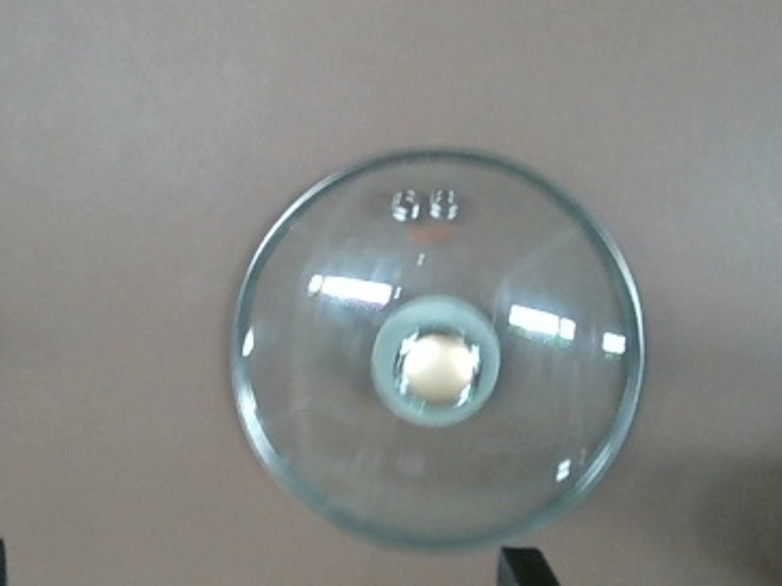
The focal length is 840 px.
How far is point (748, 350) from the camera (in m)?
0.483
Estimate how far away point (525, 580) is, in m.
0.135
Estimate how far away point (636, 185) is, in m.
0.480
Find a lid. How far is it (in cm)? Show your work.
Location: (323, 419)
Endpoints: (234, 324), (641, 375)
Apparent span = √((641 - 234)² + (375 - 324)²) = 410 px
Actual span ≈ 24.4 cm
Depth = focal length × actual span / apparent span = 840 × 24.4 / 410 = 50.0 cm
